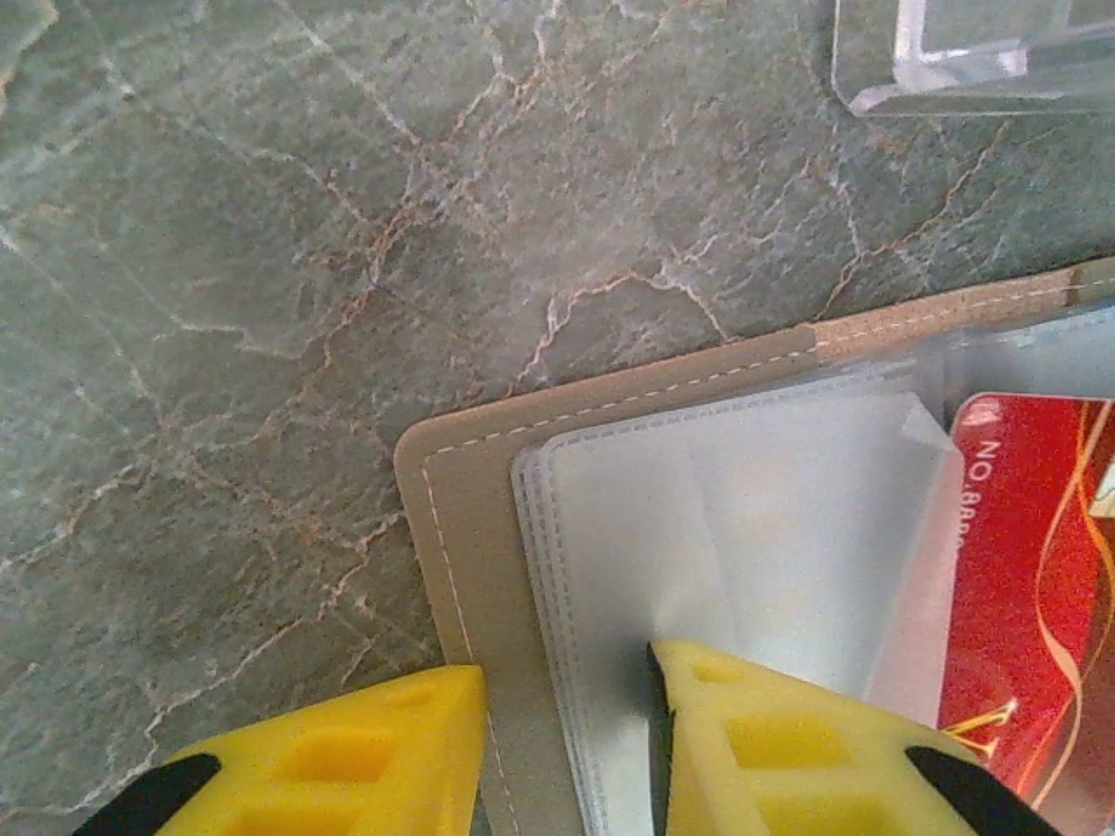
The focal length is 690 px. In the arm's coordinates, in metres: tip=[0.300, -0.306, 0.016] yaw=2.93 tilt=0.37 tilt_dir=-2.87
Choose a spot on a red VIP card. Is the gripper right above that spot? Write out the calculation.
Red VIP card: at (1028, 697)
Going straight down, the gripper lands at: (555, 668)
Gap right in the image ≈ 0.069 m
Gap up in the image ≈ -0.011 m
Image right, in the arm's axes = (cos(yaw), sin(yaw)) = (cos(2.93), sin(2.93)) = (-0.978, 0.210)
Image up, in the arm's axes = (-sin(yaw), cos(yaw)) = (-0.210, -0.978)
Move = gap right · image right + gap up · image up = 0.069 · (-0.978, 0.210) + (-0.011) · (-0.210, -0.978) = (-0.065, 0.025) m
Target = tip + move = (0.300, -0.306) + (-0.065, 0.025) = (0.235, -0.281) m
Length of the move = √((-0.065)² + 0.025²) = 0.070 m
Lined up (within 0.02 m)? 0.070 ≥ 0.02, so no
